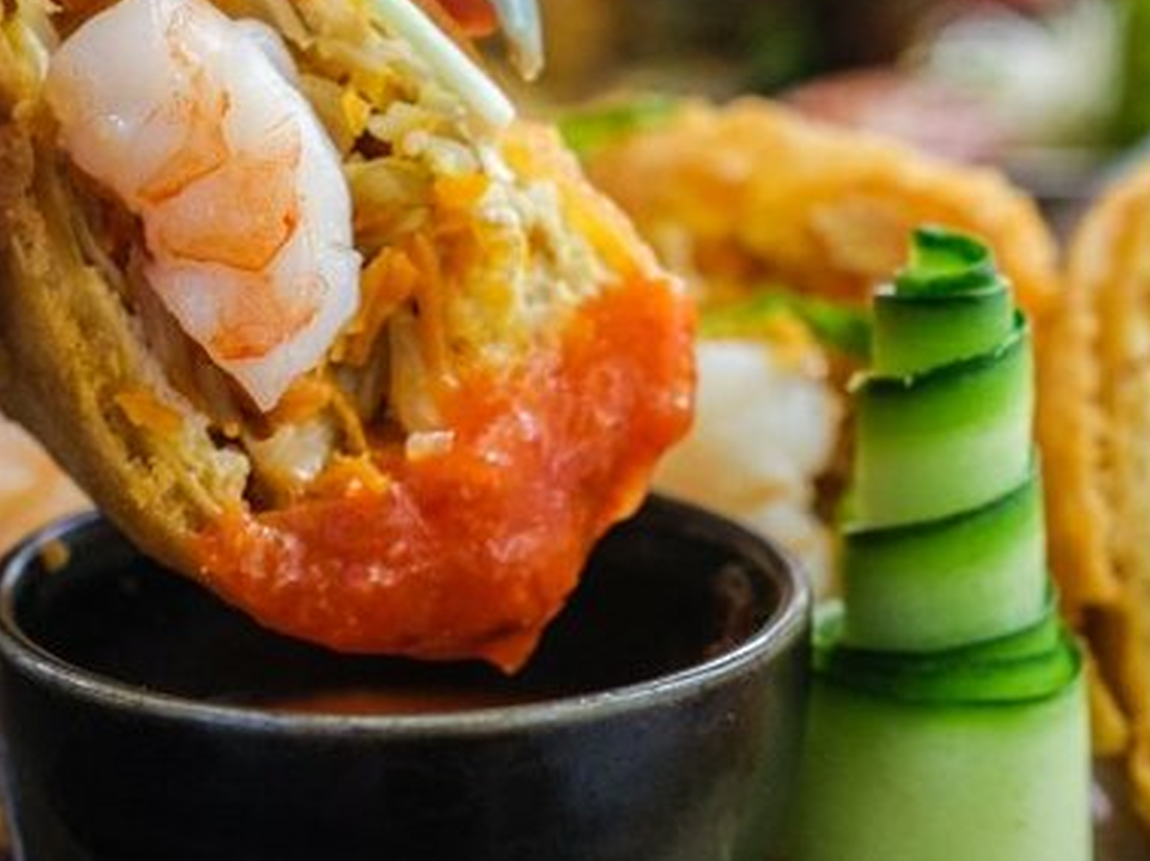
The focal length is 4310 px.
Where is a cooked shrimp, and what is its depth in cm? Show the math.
Pixel: (214, 177)
Edge pixels: (120, 1), (314, 366)
Span in the image = √((314 − 120)² + (366 − 1)²) = 413 px
Actual span ≈ 3.4 cm
Distance from the camera = focal length × actual span / span in the image = 4310 × 3.4 / 413 = 35.5 cm
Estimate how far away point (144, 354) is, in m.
0.359
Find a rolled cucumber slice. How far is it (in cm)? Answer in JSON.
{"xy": [944, 661], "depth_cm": 38.7}
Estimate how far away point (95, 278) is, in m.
0.358
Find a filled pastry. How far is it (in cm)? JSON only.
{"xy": [269, 190], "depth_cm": 35.3}
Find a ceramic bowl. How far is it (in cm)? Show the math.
Pixel: (403, 798)
Edge pixels: (1, 792), (780, 798)
Span in the image = √((780 − 1)² + (798 − 792)²) = 779 px
Actual span ≈ 6.5 cm
Distance from the camera = focal length × actual span / span in the image = 4310 × 6.5 / 779 = 36.0 cm
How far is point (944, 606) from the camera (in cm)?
38.7
